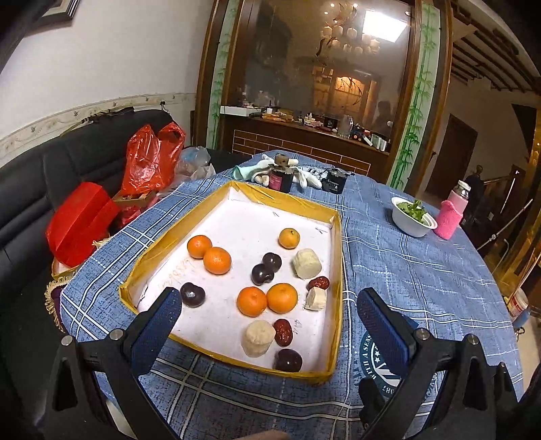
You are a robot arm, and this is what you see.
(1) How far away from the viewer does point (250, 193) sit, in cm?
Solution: 40.8 centimeters
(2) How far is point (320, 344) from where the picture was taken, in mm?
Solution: 197 millimeters
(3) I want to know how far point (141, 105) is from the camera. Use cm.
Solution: 105.2 centimeters
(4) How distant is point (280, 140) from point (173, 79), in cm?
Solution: 104.5 centimeters
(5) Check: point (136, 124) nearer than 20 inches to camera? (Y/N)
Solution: N
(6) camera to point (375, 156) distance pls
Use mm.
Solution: 1128 millimeters
